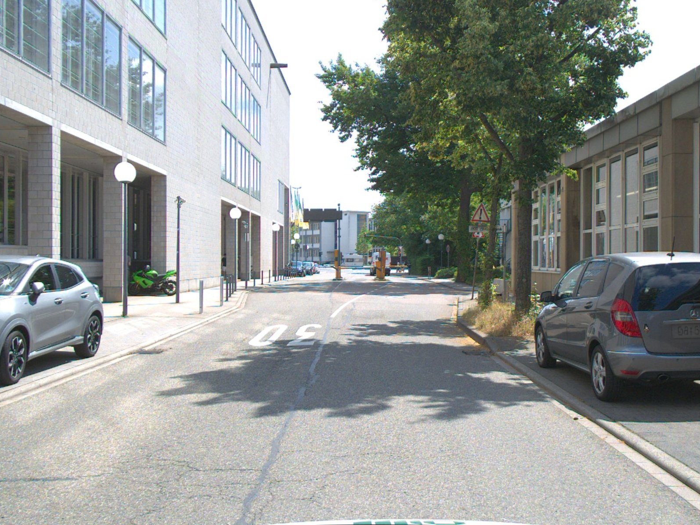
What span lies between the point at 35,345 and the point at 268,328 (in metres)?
7.08

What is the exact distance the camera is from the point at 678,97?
46.1 ft

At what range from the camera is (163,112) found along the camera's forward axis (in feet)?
96.7

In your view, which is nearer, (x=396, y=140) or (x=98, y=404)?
(x=98, y=404)

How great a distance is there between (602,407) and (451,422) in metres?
1.78

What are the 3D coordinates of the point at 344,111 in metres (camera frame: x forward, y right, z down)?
(46.95, -0.39, -9.56)

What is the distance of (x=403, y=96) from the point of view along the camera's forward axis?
51.1 ft

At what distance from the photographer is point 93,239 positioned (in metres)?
29.6

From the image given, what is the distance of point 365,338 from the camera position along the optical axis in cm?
1412

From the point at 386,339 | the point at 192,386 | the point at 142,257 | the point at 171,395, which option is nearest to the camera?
the point at 171,395

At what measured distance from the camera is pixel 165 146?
29.3 m

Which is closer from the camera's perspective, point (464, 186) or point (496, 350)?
point (496, 350)

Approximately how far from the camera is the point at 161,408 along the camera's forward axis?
734cm

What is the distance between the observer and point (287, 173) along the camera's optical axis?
76.6m

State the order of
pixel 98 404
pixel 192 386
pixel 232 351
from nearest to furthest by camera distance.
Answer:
pixel 98 404 → pixel 192 386 → pixel 232 351

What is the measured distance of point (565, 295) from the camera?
31.4 ft

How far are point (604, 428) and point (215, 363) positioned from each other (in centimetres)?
612

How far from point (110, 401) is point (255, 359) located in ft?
11.8

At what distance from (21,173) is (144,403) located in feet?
56.8

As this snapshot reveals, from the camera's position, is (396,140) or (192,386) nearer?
(192,386)

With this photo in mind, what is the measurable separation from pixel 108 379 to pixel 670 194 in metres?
11.5

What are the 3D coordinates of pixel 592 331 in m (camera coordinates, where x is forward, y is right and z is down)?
(8.22, 2.85, 0.77)

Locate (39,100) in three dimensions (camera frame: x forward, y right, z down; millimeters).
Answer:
(17962, -7800, -3884)
